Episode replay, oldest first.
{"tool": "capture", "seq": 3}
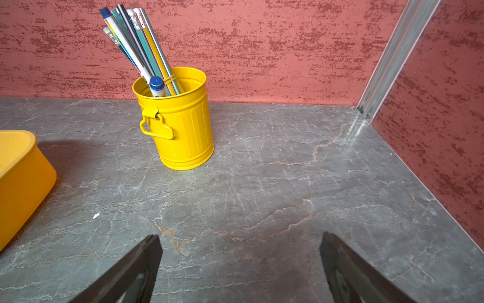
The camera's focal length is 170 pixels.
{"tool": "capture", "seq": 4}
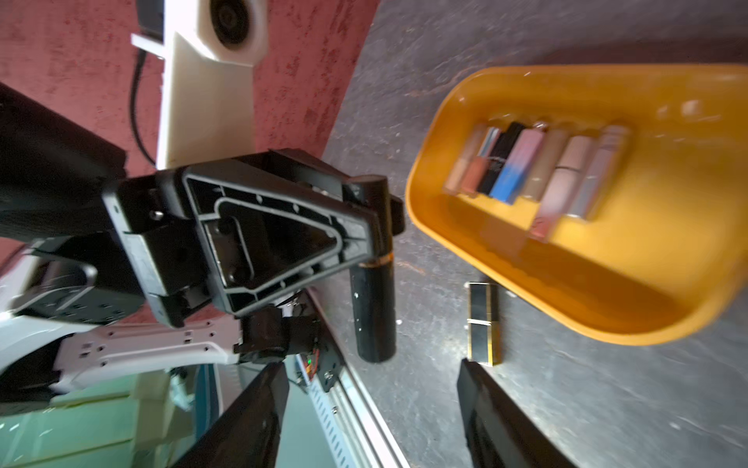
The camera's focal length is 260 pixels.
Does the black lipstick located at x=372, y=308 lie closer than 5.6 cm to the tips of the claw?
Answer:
Yes.
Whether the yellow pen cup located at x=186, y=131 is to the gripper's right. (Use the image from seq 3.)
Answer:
No.
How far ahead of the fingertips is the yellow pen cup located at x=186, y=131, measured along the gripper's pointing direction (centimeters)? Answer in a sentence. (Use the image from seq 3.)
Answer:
The gripper's remaining advance to be level with the yellow pen cup located at x=186, y=131 is 14.7 cm.
